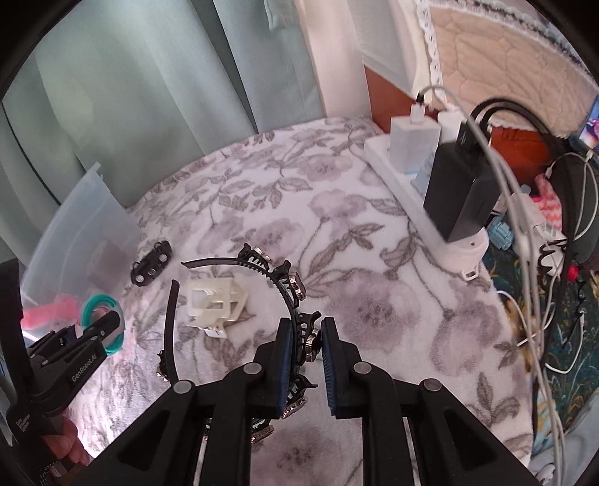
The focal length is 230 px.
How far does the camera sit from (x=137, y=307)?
24.6 cm

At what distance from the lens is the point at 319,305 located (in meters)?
0.182

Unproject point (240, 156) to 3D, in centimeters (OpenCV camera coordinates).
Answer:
(-11.4, -19.2, 37.2)

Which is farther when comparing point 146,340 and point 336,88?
point 336,88

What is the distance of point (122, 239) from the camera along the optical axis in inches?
11.66

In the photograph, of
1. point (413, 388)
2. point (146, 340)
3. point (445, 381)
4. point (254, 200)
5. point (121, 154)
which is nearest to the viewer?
point (413, 388)

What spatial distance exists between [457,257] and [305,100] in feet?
1.202

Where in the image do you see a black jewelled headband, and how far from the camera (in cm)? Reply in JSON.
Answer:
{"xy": [290, 283], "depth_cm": 13.6}

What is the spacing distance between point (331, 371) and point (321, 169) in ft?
0.849

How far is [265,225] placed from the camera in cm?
25.1

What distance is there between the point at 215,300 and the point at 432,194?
0.643ft

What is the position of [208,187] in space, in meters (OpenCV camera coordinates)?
(-0.159, -0.128, 0.346)

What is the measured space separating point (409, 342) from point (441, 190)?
0.356 feet

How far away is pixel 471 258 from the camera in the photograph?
0.483 ft

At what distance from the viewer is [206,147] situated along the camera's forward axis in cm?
37.6

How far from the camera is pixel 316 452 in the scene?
0.119 m

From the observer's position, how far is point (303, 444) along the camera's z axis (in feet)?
0.409

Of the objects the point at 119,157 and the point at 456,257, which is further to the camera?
the point at 119,157
